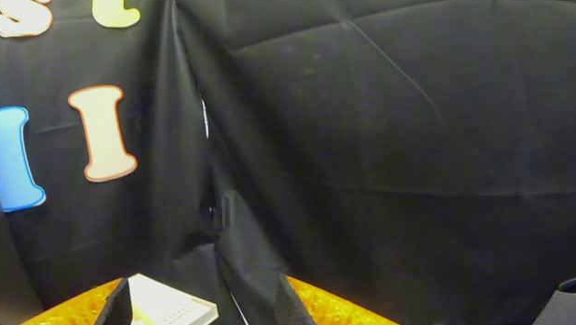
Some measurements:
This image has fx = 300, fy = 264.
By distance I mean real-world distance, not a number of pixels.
Going straight from the point at (x=248, y=88) to the point at (x=49, y=138) covers 53.4cm.
Going straight from the point at (x=426, y=285) to the point at (x=382, y=170) covers 28.0cm.
The real-world distance between the point at (x=406, y=207) and the point at (x=271, y=25) is approximately 52.0cm.
In this image, the depth of the point at (x=426, y=285) is roughly 50.0cm.
Of the point at (x=248, y=88) and the point at (x=437, y=207), the camera is farther from the point at (x=248, y=88).
Checking the point at (x=382, y=170) against the point at (x=271, y=25), the farther from the camera turns out to be the point at (x=271, y=25).
